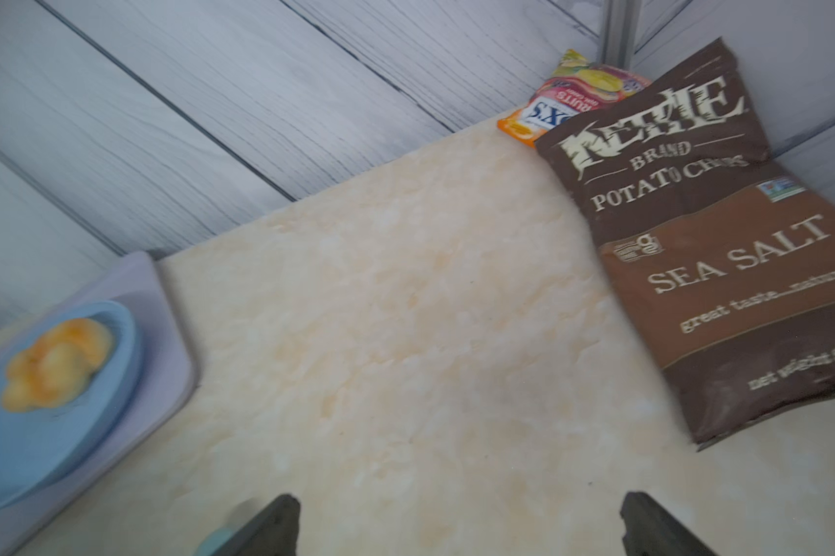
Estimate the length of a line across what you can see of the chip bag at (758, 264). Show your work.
Real size ≈ 25.1 cm
Edges: (659, 78), (830, 398)
Size in the image = √((830 - 659)² + (398 - 78)²) = 363 px
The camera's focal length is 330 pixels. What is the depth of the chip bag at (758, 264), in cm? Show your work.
Distance from the camera = focal length · real size / size in the image = 330 · 25.1 / 363 = 22.8 cm
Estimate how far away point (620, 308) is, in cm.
24.6
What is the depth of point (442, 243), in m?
0.315
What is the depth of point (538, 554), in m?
0.191
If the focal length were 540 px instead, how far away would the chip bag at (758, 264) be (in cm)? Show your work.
Distance from the camera = focal length · real size / size in the image = 540 · 25.1 / 363 = 37.3 cm
